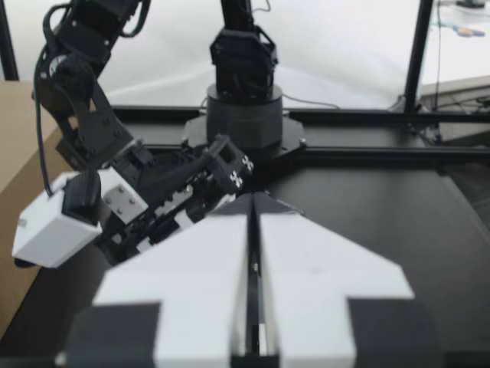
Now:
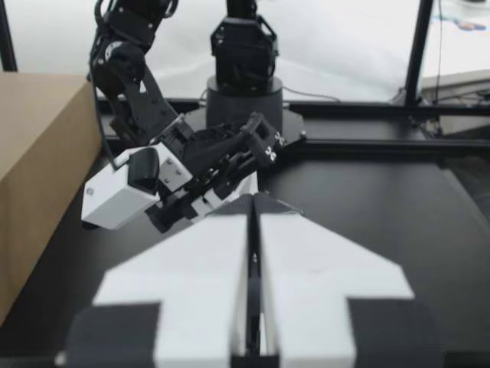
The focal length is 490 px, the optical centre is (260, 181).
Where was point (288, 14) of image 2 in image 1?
[288, 22]
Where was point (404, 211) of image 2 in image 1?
[403, 218]
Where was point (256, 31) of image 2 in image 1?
[253, 41]
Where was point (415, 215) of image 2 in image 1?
[414, 222]
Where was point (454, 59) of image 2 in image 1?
[453, 66]
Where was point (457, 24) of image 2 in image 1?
[456, 31]
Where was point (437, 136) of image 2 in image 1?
[436, 143]
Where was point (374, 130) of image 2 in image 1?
[373, 137]
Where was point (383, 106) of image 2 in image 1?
[382, 114]
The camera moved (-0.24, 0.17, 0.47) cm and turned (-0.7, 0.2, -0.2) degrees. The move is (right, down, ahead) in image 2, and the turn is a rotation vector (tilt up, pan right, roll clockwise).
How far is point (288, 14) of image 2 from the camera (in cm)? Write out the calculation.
Match in image 1: (288, 22)
Lens distortion: small
Without the rotation = (288, 22) rotated by (0.7, -0.2, 0.2) degrees = (287, 15)
Parallax in x = 287 - 288 = -1 px, too small to triangulate
Depth by eye: about 96.8 cm
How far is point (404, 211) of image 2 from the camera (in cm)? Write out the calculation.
Match in image 1: (403, 218)
Lens distortion: small
Without the rotation = (403, 218) rotated by (0.7, -0.2, 0.2) degrees = (401, 212)
Parallax in x = 401 - 404 = -3 px, too small to triangulate
Depth by eye: about 64.1 cm
